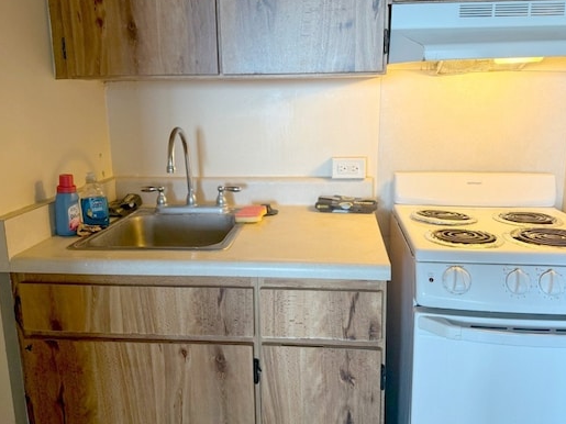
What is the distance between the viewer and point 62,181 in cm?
140

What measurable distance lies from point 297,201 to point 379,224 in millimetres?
355

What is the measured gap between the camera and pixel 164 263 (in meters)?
1.19

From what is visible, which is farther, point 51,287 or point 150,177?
point 150,177

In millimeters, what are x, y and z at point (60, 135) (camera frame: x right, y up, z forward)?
(-766, 264, 1499)

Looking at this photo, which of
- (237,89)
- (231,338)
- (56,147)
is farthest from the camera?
(237,89)

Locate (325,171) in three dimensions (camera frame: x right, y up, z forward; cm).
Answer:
(18, 17, 178)

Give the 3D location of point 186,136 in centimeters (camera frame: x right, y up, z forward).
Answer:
(-40, 31, 179)

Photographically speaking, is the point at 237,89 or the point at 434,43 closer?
the point at 434,43

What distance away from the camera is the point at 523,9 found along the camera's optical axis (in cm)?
125

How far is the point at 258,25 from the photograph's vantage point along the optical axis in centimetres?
135

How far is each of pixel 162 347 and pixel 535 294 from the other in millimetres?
1007

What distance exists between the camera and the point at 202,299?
3.95 feet

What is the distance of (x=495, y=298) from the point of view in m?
1.13

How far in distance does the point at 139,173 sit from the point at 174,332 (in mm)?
860

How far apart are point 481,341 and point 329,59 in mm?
923

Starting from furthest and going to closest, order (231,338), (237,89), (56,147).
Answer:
(237,89) → (56,147) → (231,338)

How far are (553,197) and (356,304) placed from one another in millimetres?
1013

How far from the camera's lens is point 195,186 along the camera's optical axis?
180 centimetres

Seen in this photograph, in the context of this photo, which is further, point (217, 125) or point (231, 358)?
point (217, 125)

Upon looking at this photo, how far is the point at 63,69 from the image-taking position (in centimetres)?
144

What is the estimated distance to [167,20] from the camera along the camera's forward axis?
1372 mm

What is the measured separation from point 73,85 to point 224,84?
0.56 m
